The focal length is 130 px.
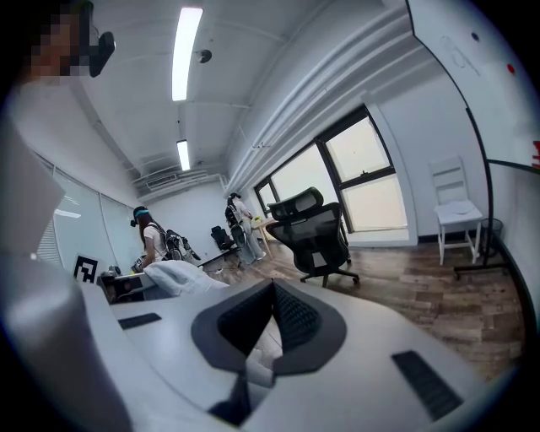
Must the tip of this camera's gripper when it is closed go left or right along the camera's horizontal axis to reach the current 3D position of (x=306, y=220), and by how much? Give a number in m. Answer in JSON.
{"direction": "right", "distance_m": 0.209}

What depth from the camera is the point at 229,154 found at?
3696mm

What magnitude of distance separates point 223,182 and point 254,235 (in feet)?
7.895

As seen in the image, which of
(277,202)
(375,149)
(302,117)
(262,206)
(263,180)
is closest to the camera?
(277,202)

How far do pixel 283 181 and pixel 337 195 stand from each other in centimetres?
137.7

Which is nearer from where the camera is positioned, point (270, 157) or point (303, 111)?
point (303, 111)

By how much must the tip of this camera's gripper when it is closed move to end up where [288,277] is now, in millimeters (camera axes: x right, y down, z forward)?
(217, 803, 1552)

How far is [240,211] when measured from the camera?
2581mm

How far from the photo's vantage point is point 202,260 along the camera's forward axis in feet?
12.177

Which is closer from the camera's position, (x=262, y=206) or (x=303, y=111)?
(x=303, y=111)

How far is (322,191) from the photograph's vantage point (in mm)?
2179

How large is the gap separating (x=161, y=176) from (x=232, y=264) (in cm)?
320.9

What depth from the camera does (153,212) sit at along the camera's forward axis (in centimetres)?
313.7

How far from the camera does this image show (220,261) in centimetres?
352.1

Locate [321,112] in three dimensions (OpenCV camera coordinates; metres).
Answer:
(0.631, -1.354, 1.344)

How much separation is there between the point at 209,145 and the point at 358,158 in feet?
11.635

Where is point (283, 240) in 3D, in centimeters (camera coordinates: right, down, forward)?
(7.5, 18.2, 93.3)

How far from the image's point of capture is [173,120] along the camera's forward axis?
1.799 meters

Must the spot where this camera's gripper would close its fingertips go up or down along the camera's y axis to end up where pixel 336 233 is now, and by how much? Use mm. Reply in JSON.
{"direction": "down", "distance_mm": 73}

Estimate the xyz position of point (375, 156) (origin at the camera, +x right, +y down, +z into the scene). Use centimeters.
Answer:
(132.7, -76.3, 129.0)

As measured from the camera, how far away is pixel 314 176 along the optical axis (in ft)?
7.199

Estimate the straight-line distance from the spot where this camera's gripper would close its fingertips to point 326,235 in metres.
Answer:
0.848

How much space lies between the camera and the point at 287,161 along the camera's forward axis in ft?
8.307

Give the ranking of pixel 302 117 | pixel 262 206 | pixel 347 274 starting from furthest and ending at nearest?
pixel 262 206 > pixel 302 117 > pixel 347 274

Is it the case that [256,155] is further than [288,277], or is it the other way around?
[256,155]

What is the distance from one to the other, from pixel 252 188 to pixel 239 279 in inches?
107.71

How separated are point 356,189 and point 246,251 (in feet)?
7.777
